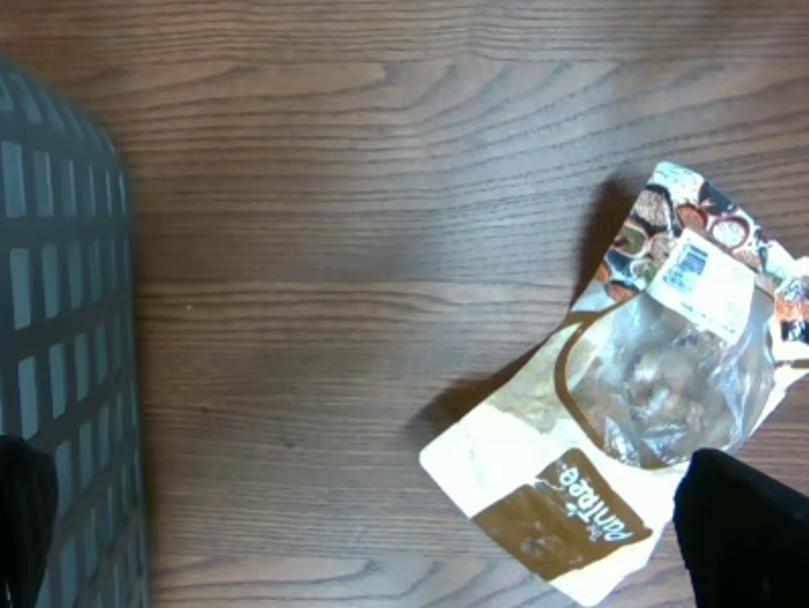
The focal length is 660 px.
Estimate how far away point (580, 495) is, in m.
0.329
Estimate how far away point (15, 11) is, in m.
0.378
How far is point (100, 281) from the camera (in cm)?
28.9
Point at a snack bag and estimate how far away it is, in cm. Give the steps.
Pixel: (706, 320)
Opposite edges: (514, 554), (772, 243)
Span in pixels = √((772 − 514)² + (554 − 243)²) = 404 px
Real span ≈ 20.8 cm
Distance from the camera = focal length × real span ÷ span in pixels = 660 × 20.8 ÷ 404 = 34.0 cm
